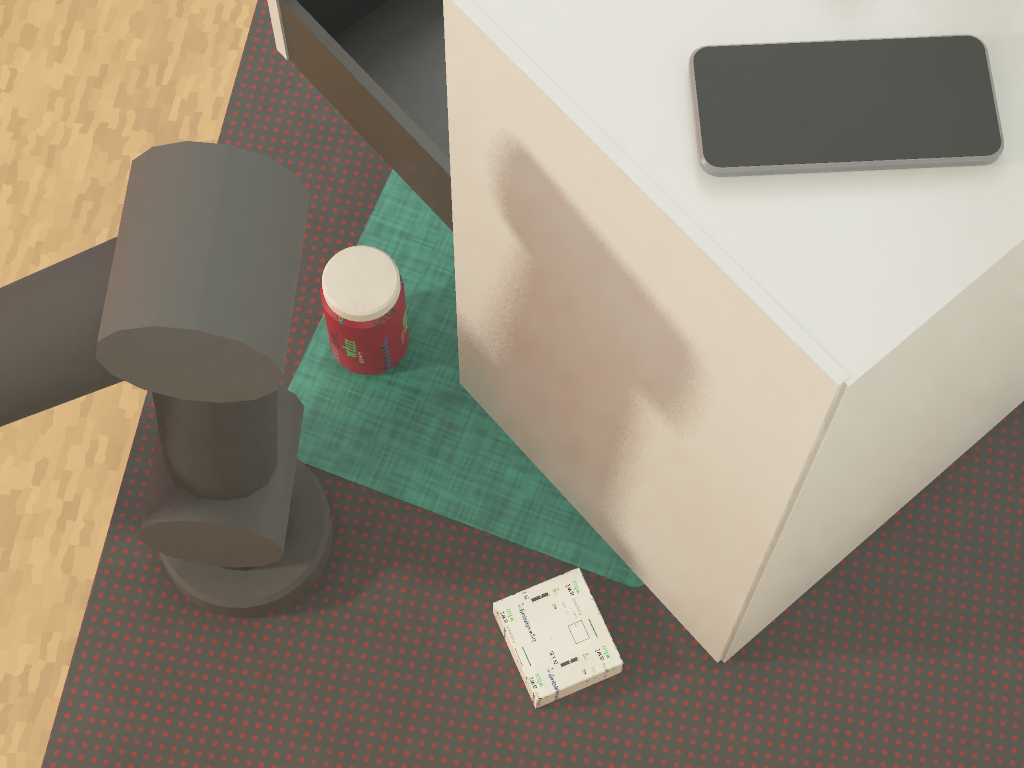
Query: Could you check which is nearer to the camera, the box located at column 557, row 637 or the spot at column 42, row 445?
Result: The box located at column 557, row 637
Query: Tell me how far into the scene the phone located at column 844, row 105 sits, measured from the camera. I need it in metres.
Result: Roughly 0.98 m
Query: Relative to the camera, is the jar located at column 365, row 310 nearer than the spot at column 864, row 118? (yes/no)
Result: No
